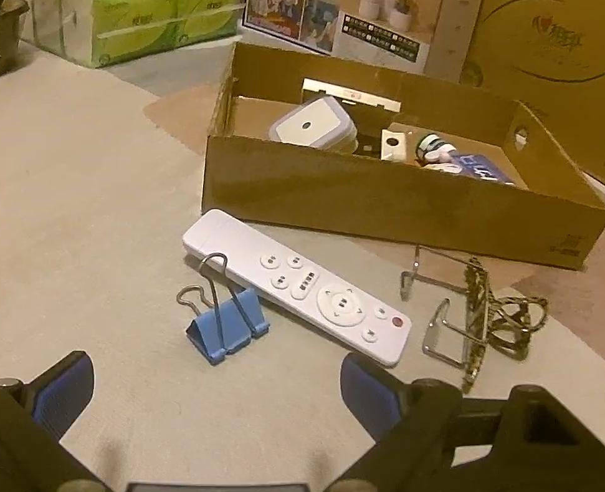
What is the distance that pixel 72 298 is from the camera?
0.24m

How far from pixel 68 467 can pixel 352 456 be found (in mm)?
176

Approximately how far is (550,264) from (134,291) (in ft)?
1.10

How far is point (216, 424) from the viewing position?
0.679 feet

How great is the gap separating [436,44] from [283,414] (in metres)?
0.44

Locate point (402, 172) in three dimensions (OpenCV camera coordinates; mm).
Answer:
(67, -48, 299)

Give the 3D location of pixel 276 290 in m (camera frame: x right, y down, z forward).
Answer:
(-0.014, 0.025, 0.263)

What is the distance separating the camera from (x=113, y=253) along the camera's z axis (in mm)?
275

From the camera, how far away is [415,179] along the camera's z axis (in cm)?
30.2

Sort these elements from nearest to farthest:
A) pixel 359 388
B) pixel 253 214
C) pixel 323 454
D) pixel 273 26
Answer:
pixel 359 388, pixel 323 454, pixel 253 214, pixel 273 26

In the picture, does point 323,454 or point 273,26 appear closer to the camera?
point 323,454

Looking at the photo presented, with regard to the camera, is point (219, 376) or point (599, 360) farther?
point (599, 360)

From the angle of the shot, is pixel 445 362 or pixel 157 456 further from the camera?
pixel 445 362

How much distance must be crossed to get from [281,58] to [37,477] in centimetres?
45.5

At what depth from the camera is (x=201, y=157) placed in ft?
1.24

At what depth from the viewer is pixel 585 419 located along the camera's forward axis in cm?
25.2

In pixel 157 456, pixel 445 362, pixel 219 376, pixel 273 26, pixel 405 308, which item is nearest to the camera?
pixel 157 456

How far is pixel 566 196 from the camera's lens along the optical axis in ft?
1.30

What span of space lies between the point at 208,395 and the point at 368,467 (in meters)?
0.16

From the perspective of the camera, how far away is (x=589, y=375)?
282mm

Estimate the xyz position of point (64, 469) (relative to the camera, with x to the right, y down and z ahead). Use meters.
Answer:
(-0.035, 0.035, 0.059)

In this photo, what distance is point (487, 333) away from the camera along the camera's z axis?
28.0 cm

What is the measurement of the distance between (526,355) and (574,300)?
3.90 inches
